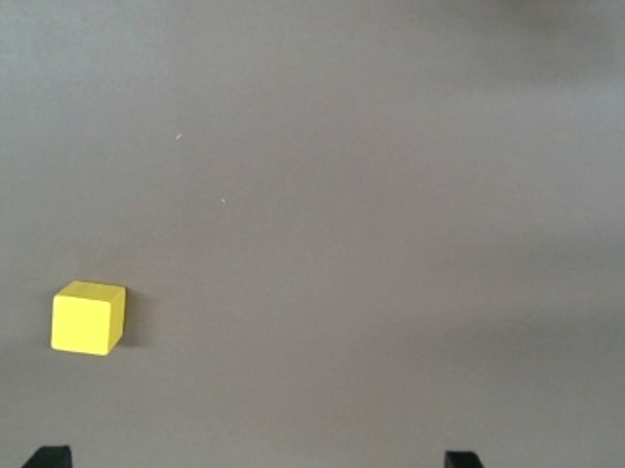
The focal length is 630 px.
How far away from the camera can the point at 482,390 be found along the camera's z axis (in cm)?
60.4

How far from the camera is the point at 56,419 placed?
60.4 centimetres

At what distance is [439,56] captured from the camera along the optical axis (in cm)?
54.6

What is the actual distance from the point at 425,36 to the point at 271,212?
0.665 ft

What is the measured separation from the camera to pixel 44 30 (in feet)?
1.759

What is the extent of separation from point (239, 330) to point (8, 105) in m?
0.286

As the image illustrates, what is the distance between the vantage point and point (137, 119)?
21.72 inches

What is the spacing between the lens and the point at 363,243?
57.6 cm

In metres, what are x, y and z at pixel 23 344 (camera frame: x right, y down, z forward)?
(-0.273, 0.105, 0.590)

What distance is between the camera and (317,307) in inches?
23.08

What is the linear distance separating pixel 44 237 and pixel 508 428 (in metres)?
0.473

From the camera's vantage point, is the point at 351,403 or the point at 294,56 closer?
the point at 294,56

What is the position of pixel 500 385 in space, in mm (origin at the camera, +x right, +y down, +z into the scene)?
(179, 145, 603)

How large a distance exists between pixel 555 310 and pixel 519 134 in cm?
16.8

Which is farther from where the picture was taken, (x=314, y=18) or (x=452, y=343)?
(x=452, y=343)

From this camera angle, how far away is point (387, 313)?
58.9cm

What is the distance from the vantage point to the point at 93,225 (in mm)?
569

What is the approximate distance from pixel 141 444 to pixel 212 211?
0.242 metres

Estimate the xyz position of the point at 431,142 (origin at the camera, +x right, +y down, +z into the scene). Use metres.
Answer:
(0.105, -0.081, 0.560)

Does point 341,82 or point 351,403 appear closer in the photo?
point 341,82

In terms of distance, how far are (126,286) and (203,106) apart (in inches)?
7.05
